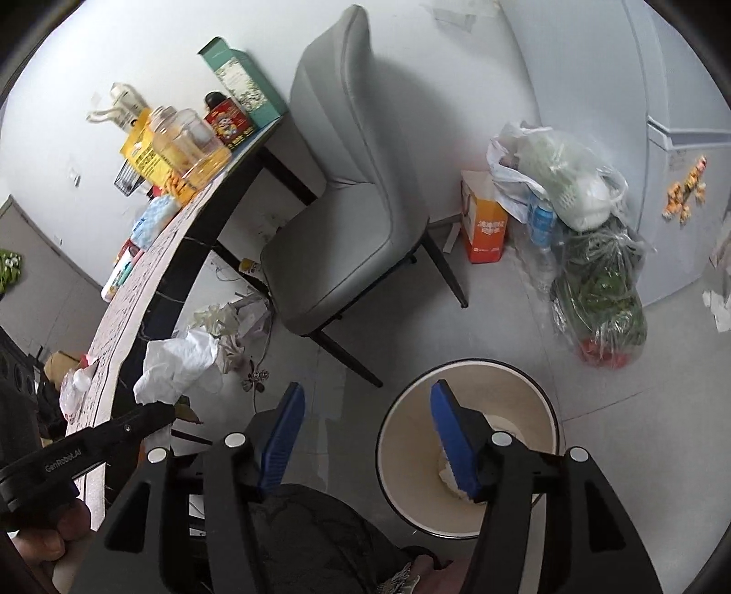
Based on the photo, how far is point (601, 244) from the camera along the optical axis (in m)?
0.413

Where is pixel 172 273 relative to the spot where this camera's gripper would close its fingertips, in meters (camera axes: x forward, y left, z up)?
(0.143, 0.229, 0.084)

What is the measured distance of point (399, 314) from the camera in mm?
995

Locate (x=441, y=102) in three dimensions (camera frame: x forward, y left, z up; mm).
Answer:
(647, -227, 636)

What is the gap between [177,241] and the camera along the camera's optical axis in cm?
28.9

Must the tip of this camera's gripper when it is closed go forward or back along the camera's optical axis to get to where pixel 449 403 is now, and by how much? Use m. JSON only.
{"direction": "back", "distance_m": 0.029}

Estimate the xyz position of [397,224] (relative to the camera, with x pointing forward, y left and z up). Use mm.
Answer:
(539, -63, 178)

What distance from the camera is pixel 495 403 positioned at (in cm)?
41.7

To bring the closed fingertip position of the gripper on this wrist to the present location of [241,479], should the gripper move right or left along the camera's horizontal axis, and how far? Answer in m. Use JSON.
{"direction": "left", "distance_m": 0.035}

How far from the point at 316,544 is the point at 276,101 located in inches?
38.43

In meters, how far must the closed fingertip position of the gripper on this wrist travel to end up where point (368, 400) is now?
0.796

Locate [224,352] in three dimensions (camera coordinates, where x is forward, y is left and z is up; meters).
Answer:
(1.295, 0.722, -0.201)

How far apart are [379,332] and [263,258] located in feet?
1.543

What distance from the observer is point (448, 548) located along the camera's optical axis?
0.520 m

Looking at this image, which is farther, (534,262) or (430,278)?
(430,278)

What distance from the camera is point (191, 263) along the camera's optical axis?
31.1 centimetres

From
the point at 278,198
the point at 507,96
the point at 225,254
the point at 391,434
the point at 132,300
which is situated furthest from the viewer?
the point at 225,254

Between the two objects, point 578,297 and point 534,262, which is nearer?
point 578,297

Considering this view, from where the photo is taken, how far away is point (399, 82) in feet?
1.990

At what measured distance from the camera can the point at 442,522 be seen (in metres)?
0.279

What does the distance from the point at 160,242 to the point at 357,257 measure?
0.395m

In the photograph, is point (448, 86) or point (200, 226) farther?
point (448, 86)

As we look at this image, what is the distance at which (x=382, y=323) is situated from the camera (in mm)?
1011

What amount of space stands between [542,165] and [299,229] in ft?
2.203

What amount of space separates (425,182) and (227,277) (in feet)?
3.332

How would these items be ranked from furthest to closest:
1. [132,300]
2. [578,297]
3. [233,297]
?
[233,297] > [578,297] > [132,300]

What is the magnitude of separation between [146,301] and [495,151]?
859mm
